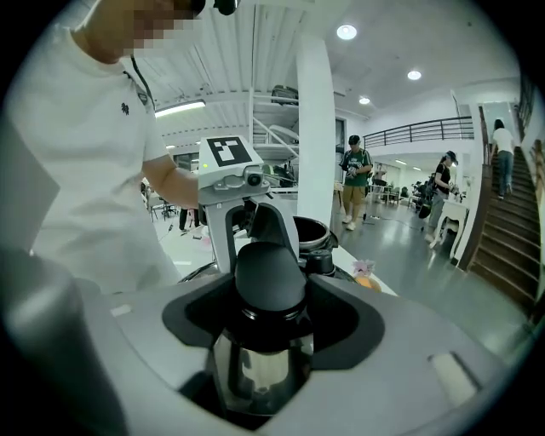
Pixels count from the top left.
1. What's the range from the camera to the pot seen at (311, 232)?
0.44 metres
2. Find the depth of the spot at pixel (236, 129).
4.05 metres
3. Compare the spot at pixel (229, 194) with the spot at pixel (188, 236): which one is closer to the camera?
the spot at pixel (229, 194)
